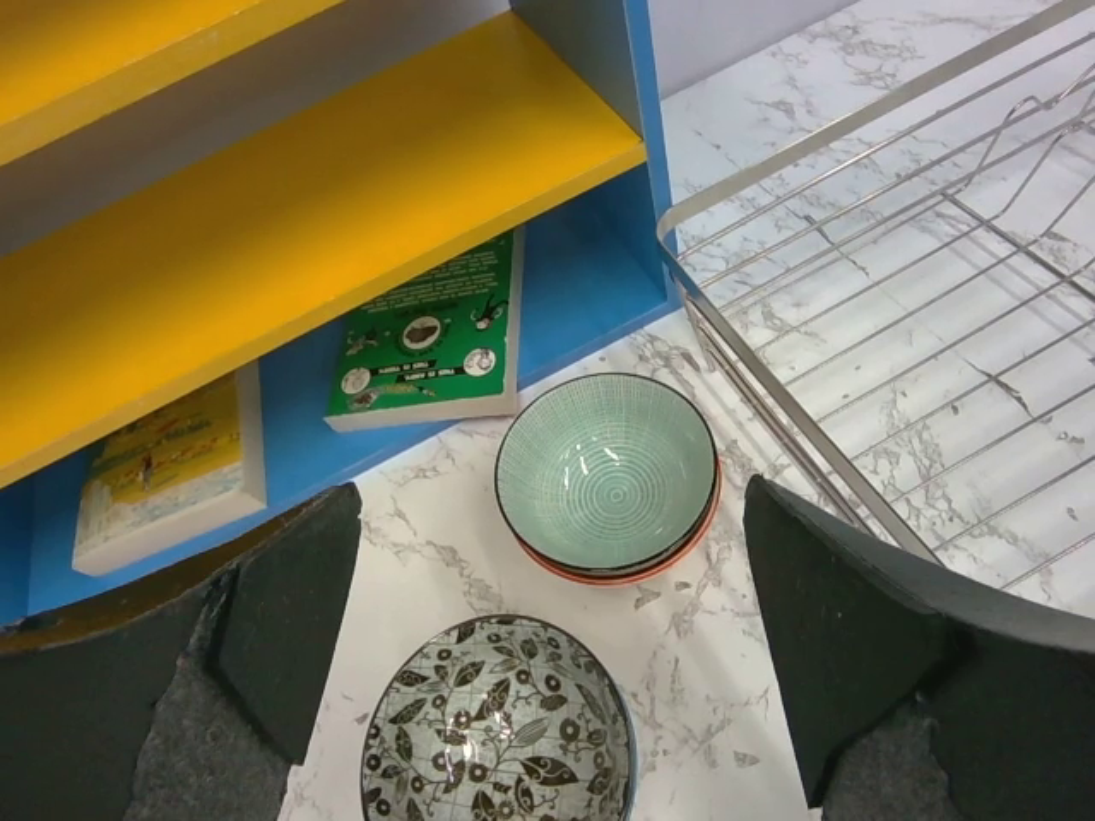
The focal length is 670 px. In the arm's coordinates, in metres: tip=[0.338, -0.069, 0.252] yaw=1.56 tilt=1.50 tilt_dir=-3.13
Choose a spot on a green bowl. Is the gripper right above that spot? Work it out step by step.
Green bowl: at (606, 471)
Spot straight below the gripper: (679, 714)
Error right in the picture: about -0.024 m
Error up in the picture: about 0.125 m
Picture right, in the arm's axes = (cos(yaw), sin(yaw)) = (cos(1.56), sin(1.56)) = (0.011, 1.000)
Picture up, in the arm's axes = (-sin(yaw), cos(yaw)) = (-1.000, 0.011)
Move = error right * picture right + error up * picture up = -0.024 * (0.011, 1.000) + 0.125 * (-1.000, 0.011) = (-0.125, -0.023) m
Goal = tip + move = (0.338, -0.069) + (-0.125, -0.023) = (0.213, -0.092) m
Length of the move = sqrt((-0.125)^2 + (-0.023)^2) = 0.127 m
Lined up (within 0.02 m)? 0.127 >= 0.02, so no
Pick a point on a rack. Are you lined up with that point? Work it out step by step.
Rack: at (899, 312)
Spot straight below the gripper: (679, 714)
Error right in the picture: about 0.168 m
Error up in the picture: about 0.232 m
Picture right, in the arm's axes = (cos(yaw), sin(yaw)) = (cos(1.56), sin(1.56)) = (0.011, 1.000)
Picture up, in the arm's axes = (-sin(yaw), cos(yaw)) = (-1.000, 0.011)
Move = error right * picture right + error up * picture up = 0.168 * (0.011, 1.000) + 0.232 * (-1.000, 0.011) = (-0.230, 0.171) m
Goal = tip + move = (0.338, -0.069) + (-0.230, 0.171) = (0.108, 0.102) m
Length of the move = sqrt((-0.230)^2 + 0.171^2) = 0.287 m
Lined up (within 0.02 m)? 0.287 >= 0.02, so no
